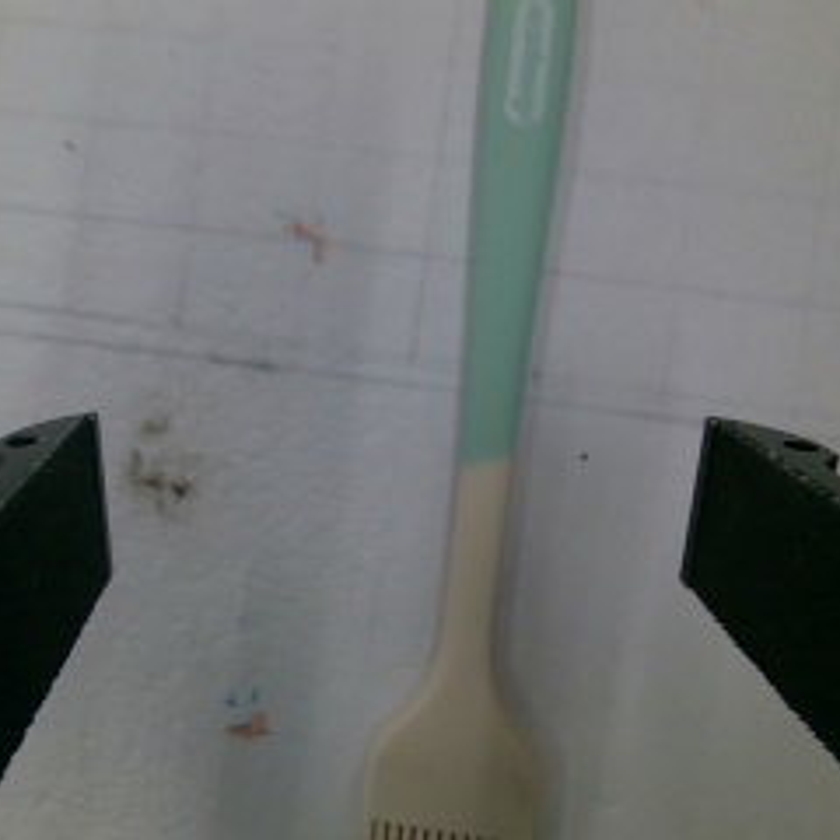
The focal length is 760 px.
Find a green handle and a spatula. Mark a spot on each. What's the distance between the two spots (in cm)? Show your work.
Green handle: at (519, 166), depth ~ 14.5 cm
Spatula: at (453, 768), depth ~ 14.7 cm
Difference across the image ~ 11.7 cm
Depth difference = 14.7 - 14.5 = 0.2 cm
Distance = sqrt(difference across the image**2 + depth difference**2) = sqrt(11.7**2 + 0.2**2) = 11.7 cm
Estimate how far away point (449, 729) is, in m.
0.147
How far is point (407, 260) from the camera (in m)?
0.149
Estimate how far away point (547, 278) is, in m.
0.147
